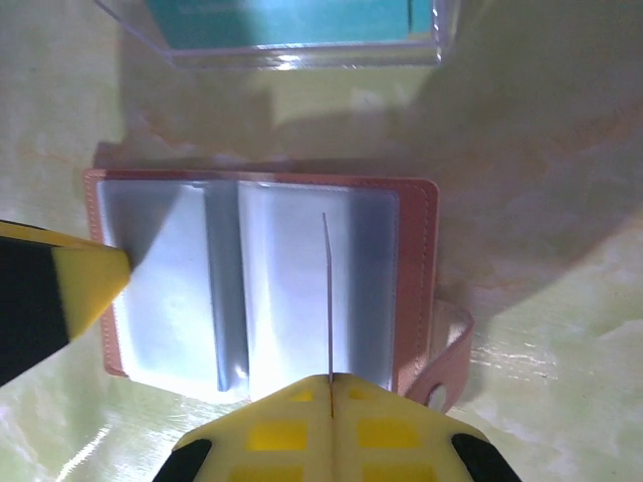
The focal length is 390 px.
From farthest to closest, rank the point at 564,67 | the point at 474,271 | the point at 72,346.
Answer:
the point at 72,346, the point at 474,271, the point at 564,67

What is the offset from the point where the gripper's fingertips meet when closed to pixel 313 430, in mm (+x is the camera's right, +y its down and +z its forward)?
(-4, -4, -27)

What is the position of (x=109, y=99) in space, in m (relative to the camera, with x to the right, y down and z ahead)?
(-0.094, -0.062, 0.169)

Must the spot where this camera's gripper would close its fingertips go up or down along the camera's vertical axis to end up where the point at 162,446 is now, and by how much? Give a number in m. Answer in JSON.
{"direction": "down", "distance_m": 0.078}

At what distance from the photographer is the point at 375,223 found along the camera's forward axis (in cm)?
12.8

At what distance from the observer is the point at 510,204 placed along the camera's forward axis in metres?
0.124

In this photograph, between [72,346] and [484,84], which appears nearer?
[484,84]

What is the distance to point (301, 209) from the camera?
0.133 metres

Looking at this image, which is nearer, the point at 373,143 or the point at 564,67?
the point at 564,67

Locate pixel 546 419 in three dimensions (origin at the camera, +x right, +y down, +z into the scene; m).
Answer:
(0.078, 0.063, 0.137)

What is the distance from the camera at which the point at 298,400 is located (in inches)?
3.07

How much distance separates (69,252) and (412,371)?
0.418 feet

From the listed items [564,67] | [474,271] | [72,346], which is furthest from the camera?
[72,346]

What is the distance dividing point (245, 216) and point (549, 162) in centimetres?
10.2

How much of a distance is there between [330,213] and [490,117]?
5.8 cm

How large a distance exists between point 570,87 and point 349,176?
7.1cm

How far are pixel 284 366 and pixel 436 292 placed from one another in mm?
64

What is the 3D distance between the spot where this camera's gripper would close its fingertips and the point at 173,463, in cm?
4.3

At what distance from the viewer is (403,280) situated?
0.132 metres

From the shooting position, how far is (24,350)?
12.9cm

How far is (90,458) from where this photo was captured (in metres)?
0.244

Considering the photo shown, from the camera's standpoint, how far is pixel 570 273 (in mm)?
123

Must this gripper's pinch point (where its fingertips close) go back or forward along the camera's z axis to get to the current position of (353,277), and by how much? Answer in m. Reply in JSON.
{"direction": "forward", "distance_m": 0.040}

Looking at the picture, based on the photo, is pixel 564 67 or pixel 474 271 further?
pixel 474 271

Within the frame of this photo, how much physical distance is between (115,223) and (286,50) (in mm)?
102

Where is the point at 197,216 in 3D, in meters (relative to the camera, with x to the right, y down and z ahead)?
(-0.049, -0.010, 0.150)

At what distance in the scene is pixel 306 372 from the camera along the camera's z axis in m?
0.148
